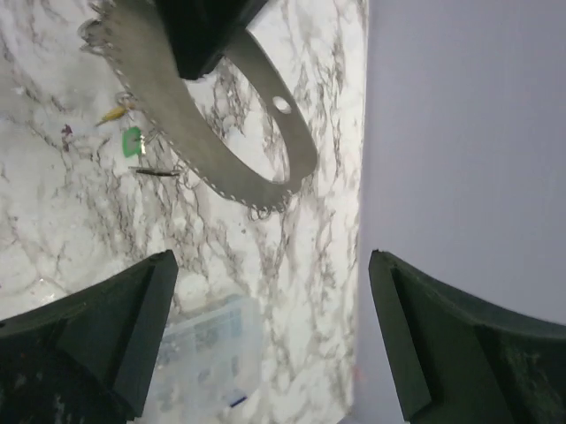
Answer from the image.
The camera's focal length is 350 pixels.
1. is the green tag within 500 millimeters of the gripper fingertips, measured straight-line?
A) No B) Yes
B) Yes
2. Right or left — which way should the gripper go to line up with the perforated metal plate seen at (126, 34)?
A) left B) right
A) left
3. With the green tag as the fixed target, is the perforated metal plate seen at (126, 34) moved down or up in the image?
A) down B) up
A) down
4. Does 200 millimeters of forward motion undershoot the perforated metal plate seen at (126, 34), in terms of where the gripper's fingertips end up?
A) No B) Yes
A) No
